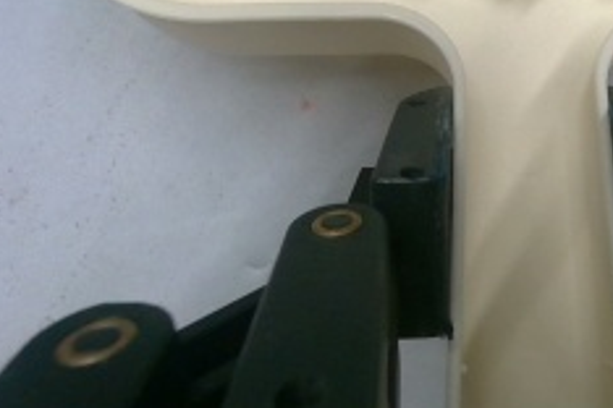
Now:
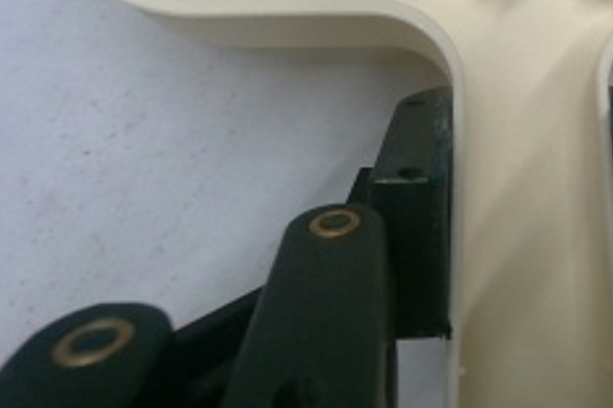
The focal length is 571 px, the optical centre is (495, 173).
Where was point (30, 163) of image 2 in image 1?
out of view
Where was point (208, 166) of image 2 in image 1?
[93, 234]
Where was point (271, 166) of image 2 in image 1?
[153, 229]
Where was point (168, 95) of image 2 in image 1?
[51, 168]
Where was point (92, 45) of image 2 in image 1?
out of view
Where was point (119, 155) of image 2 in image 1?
[5, 231]
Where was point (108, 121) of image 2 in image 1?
out of view
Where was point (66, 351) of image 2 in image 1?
on the gripper
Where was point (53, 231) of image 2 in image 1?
out of view
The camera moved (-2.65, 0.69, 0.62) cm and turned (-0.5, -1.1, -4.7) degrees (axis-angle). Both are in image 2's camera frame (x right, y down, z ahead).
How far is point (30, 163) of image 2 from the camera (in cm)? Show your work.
Match in image 1: out of view, so can't triangulate
Estimated depth ≈ 12.3 cm
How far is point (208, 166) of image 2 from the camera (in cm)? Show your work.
Match in image 1: (93, 234)
Lens distortion: small
With the camera's turn undone = (93, 234) rotated by (0.5, 1.1, 4.7) degrees = (106, 196)
Parallax in x = 106 − 208 = -102 px
Pixels from centre = 106 − 495 = -389 px
Depth = (focal length × move right − pixels from centre × move ahead) ÷ parallax = (571 × (-2.65) − (-389) × 0.62) ÷ (-102) = (-1513.15 − (-241.18)) ÷ (-102) = -1271.97 ÷ (-102) = 12.5 cm
